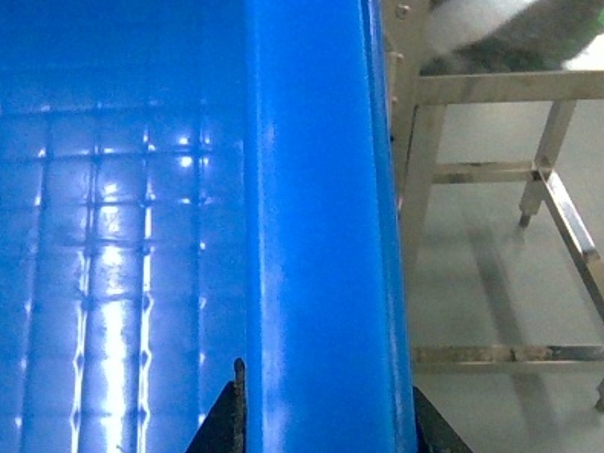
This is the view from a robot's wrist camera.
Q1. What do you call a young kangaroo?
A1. A joey

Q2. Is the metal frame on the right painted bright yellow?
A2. No, it's bare silvery metal.

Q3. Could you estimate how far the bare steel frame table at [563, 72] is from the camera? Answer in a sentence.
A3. Measured from the camera, the bare steel frame table at [563, 72] is 31.6 inches away.

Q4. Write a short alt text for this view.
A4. A shiny blue object with a grid pattern fills the left side, with a metal frame standing over a pale floor on the right.

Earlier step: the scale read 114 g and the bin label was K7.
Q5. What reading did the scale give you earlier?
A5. 114 g

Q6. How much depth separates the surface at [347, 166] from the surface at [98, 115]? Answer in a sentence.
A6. The offset in depth of the surface at [98, 115] relative to the surface at [347, 166] is 6.9 inches.

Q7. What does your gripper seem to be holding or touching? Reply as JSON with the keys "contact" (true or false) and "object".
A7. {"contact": true, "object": "glossy blue item"}

